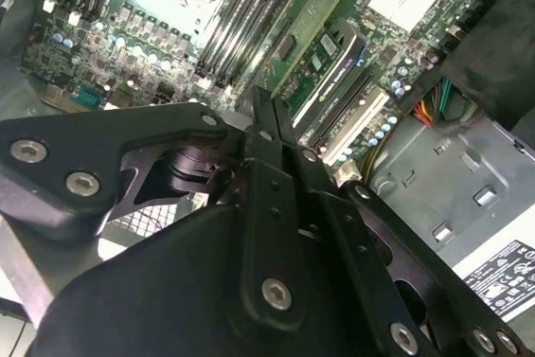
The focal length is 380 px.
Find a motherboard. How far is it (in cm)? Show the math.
Position in the image: (321, 5)
Edge pixels: (29, 36), (456, 36)
Apparent size = 456 - 29 = 427 px
Actual size ~ 35.1 cm
Depth = focal length * actual size / apparent size = 380 * 35.1 / 427 = 31.2 cm
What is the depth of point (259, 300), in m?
0.06
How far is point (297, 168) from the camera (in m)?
0.12
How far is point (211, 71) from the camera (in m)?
0.32
